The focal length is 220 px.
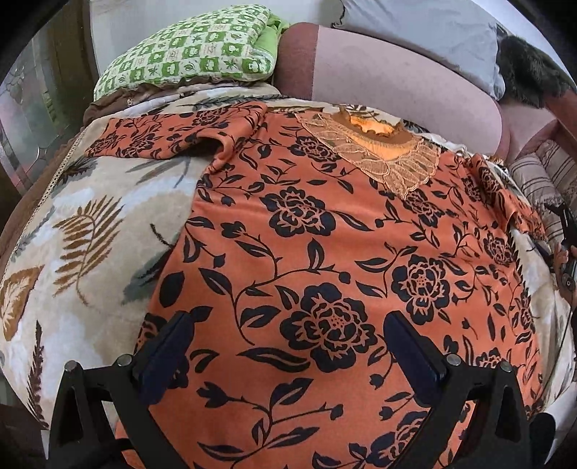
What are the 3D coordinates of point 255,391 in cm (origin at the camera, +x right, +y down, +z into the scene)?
(-2.2, 10.4, 12.0)

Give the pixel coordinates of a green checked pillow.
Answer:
(194,53)

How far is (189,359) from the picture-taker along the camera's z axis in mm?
127

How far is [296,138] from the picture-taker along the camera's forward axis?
12.33 inches

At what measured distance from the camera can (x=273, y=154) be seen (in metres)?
0.282

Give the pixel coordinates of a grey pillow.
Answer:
(426, 31)

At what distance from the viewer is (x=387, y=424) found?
106 millimetres

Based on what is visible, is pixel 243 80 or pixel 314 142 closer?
pixel 314 142

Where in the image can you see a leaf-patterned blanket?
(83, 231)

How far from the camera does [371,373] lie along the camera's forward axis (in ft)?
0.431

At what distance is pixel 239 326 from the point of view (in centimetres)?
14.7

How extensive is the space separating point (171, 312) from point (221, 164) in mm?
168

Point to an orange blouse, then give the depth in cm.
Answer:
(324, 259), 18.8 cm

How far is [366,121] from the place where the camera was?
366 millimetres

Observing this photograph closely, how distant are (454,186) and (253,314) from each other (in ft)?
1.222

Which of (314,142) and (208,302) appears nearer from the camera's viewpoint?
(208,302)

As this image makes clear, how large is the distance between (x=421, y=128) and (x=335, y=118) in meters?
0.273

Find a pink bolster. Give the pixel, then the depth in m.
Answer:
(397, 83), 0.406 m

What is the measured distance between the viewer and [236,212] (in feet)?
0.686

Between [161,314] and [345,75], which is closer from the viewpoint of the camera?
[161,314]

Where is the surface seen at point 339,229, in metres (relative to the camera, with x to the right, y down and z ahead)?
(0.050, -0.005, 0.212)

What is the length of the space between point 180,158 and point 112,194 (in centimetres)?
10.8
